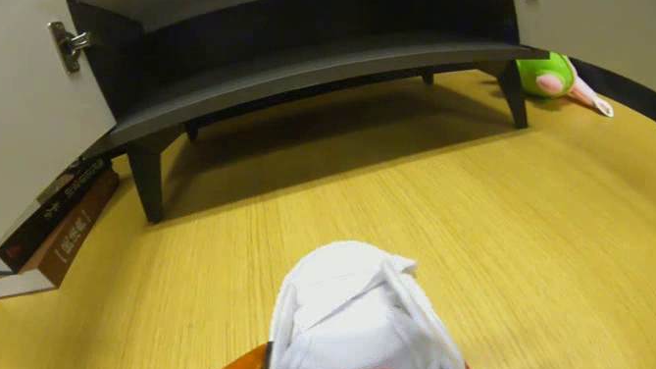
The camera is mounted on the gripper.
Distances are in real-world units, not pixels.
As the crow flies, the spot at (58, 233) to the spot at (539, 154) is 21.8 in.
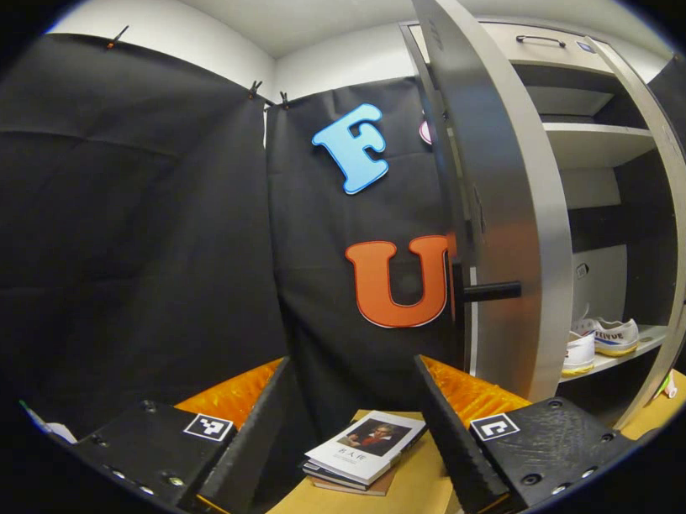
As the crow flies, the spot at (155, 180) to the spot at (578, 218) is 41.1 in.
